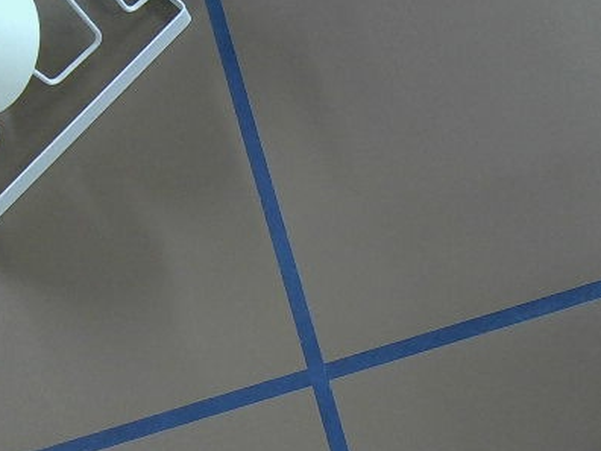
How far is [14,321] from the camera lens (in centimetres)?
43.4

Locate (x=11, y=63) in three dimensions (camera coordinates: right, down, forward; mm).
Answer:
(-140, -78, 363)

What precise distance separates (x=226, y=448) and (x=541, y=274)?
0.21 meters

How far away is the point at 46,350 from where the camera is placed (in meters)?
0.43

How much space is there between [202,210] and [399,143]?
126 mm

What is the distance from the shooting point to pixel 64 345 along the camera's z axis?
16.80 inches

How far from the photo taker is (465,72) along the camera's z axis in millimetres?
437

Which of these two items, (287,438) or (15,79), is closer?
(15,79)

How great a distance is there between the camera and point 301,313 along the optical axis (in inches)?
16.29

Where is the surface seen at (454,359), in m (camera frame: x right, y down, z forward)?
(0.088, 0.077, 0.396)

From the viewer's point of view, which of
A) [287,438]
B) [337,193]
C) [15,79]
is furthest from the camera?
[337,193]

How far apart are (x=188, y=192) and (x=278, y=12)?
0.13m

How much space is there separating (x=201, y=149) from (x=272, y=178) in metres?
0.05

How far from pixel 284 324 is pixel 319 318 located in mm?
21

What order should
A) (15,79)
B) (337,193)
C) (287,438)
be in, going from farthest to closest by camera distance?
(337,193) → (287,438) → (15,79)

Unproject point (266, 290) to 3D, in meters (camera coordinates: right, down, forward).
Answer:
(-0.020, 0.039, 0.420)

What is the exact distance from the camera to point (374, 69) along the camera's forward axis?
44.4 cm

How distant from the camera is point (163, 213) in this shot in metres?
0.44

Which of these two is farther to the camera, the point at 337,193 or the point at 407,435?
the point at 337,193

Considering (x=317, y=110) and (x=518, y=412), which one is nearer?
(x=518, y=412)

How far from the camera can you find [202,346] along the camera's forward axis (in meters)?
0.42

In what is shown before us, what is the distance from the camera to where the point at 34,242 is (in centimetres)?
44.4

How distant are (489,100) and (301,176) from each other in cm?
12.5
